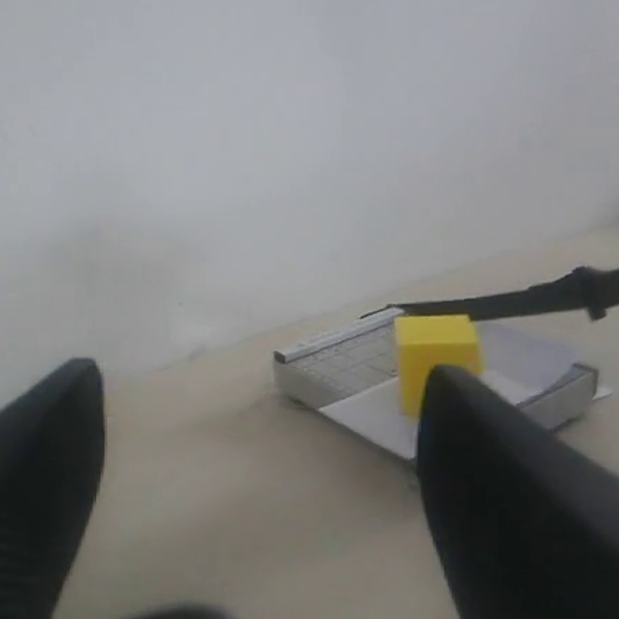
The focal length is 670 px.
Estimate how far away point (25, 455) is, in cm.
8.4
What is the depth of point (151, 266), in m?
0.728
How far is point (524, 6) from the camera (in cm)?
94.8
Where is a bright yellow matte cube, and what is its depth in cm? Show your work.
Pixel: (428, 340)
Opposite edges: (397, 367), (479, 361)
Size in the image = sqrt((479 - 397)^2 + (367 - 361)^2) = 82 px
Actual size: about 6.2 cm
Distance = focal length * actual size / size in the image = 670 * 6.2 / 82 = 50.7 cm
